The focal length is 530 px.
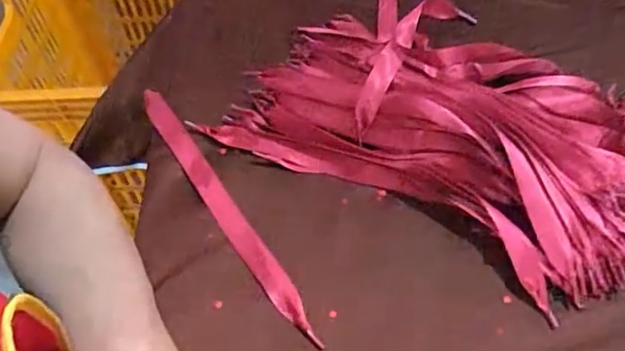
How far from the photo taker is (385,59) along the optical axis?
1.473 ft

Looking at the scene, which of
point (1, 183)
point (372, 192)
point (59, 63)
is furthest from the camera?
point (59, 63)

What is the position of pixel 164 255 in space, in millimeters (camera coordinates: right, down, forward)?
(-108, 59, 386)

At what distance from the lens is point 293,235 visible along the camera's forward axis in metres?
0.415

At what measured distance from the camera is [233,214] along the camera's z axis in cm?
40.8

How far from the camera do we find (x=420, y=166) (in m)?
0.416

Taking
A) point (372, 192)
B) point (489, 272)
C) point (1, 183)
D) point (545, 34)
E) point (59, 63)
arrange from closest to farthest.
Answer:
point (1, 183), point (489, 272), point (372, 192), point (545, 34), point (59, 63)

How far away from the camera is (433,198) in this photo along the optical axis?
1.336 ft

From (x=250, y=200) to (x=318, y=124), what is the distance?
85 mm

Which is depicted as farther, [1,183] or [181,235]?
[181,235]

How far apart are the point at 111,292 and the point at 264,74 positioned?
0.824ft

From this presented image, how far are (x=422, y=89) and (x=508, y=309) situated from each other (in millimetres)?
181

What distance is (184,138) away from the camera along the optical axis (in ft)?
1.486

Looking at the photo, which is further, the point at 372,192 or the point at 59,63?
the point at 59,63

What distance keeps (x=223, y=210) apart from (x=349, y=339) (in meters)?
0.137

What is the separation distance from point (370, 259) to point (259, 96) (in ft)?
0.570

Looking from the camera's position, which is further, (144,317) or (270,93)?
(270,93)

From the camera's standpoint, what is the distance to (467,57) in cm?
48.1

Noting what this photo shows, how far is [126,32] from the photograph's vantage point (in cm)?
119.1

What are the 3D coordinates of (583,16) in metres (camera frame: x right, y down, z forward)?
(0.277, -0.163, 0.546)

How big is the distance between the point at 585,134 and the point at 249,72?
0.280 metres

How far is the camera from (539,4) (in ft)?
1.851

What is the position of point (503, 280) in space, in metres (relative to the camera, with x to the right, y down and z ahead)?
(0.135, 0.074, 0.371)
